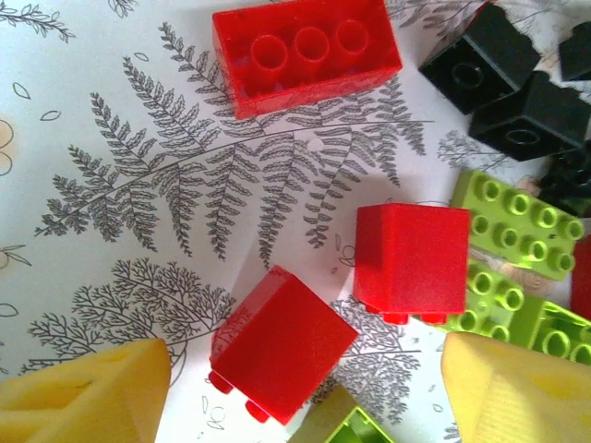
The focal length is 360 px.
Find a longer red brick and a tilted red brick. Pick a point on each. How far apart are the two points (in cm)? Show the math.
Longer red brick: at (305, 51), depth ≈ 13.2 cm
Tilted red brick: at (282, 341), depth ≈ 10.8 cm
Offset in the image plane ≈ 9.9 cm
Depth offset = 13.2 − 10.8 = 2.4 cm
Straight-line distance = √(offset in the image plane² + depth offset²) = √(9.9² + 2.4²) = 10.2 cm
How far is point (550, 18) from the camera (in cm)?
17.9
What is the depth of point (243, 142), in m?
0.143
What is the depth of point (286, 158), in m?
0.147
